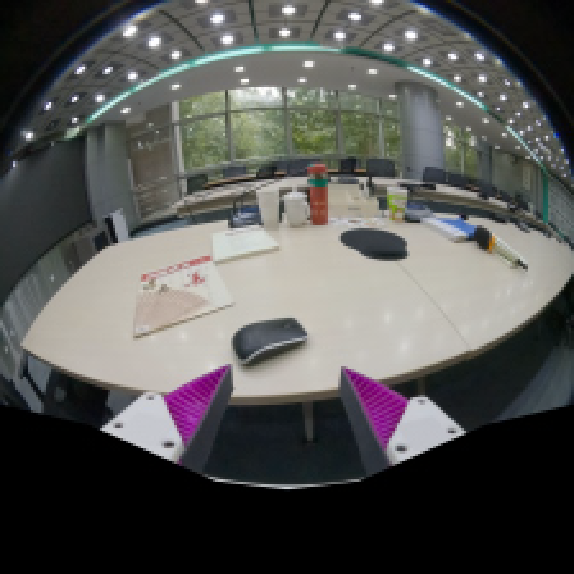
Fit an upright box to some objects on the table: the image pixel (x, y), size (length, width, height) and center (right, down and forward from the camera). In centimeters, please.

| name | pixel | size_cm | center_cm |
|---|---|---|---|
| black computer mouse | [260, 342] | [10.2, 5.3, 2.6] | [-2.5, 7.6, 31.2] |

